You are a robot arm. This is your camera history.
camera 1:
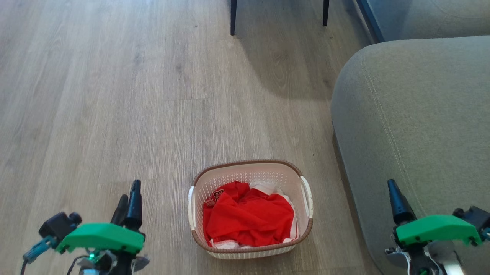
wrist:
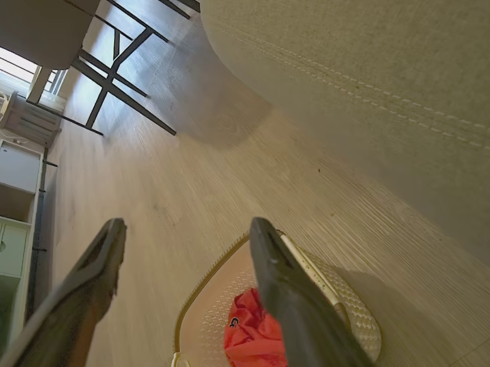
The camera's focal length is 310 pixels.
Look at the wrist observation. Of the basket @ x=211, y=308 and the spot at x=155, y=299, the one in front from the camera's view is the basket @ x=211, y=308.
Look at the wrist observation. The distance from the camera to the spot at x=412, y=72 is 175 mm.
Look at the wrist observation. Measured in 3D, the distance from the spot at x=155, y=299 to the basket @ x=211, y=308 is 409 mm.
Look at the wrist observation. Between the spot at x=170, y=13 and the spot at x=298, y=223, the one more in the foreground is the spot at x=298, y=223.
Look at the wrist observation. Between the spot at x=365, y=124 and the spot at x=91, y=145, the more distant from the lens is the spot at x=91, y=145.
